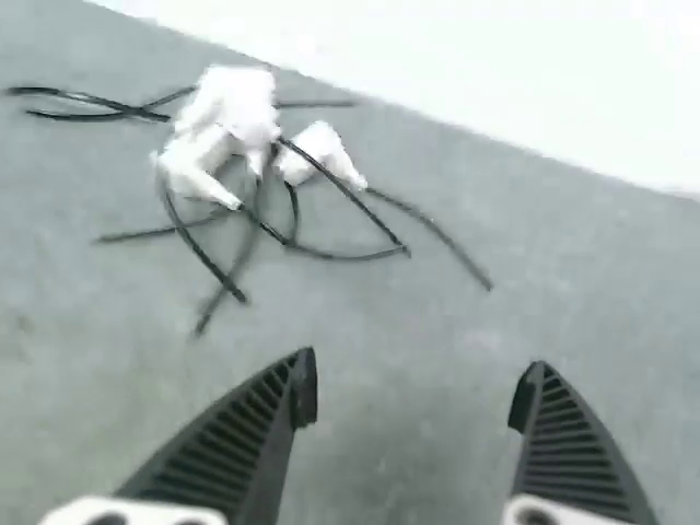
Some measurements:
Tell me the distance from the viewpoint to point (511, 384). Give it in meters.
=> 0.30 m
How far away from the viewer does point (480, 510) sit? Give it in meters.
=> 0.25 m
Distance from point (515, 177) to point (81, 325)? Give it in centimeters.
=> 34 cm
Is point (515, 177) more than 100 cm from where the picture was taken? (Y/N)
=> N
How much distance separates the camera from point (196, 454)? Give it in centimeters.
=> 8 cm
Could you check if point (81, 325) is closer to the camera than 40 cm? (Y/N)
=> Y
